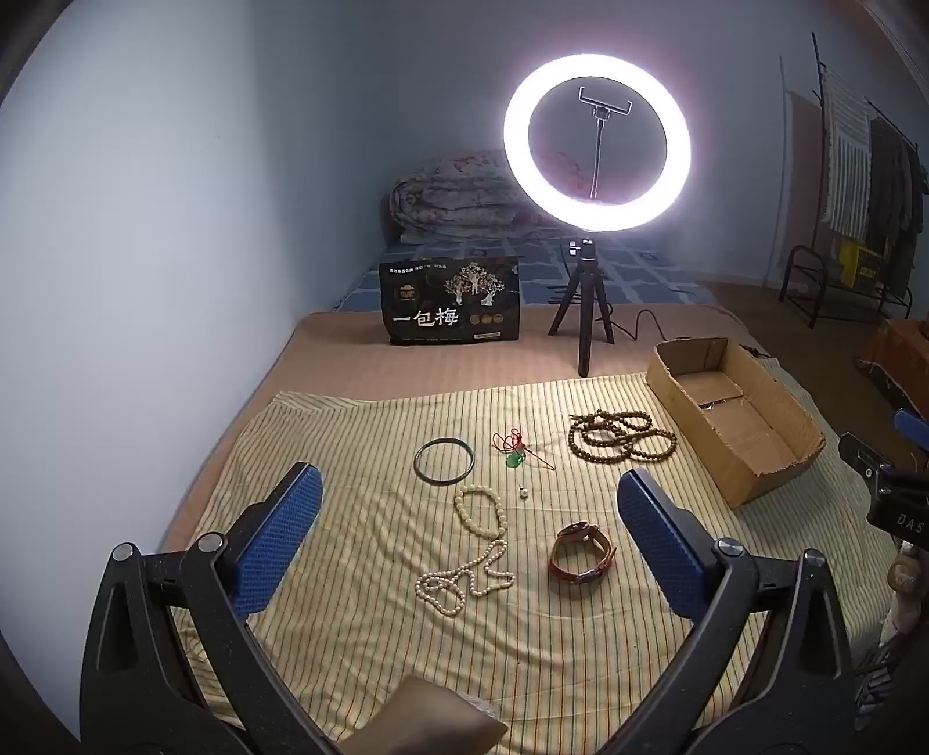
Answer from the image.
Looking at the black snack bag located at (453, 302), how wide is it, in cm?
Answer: 14.4 centimeters.
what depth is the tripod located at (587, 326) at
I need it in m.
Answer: 0.522 meters.
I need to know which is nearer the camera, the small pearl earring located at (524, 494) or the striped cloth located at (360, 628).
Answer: The striped cloth.
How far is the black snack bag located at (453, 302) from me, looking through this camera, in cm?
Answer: 59.3 centimeters.
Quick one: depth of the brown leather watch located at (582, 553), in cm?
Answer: 29.4 centimeters.
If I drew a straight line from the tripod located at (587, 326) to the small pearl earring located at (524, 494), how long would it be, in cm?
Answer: 28.4 centimeters.
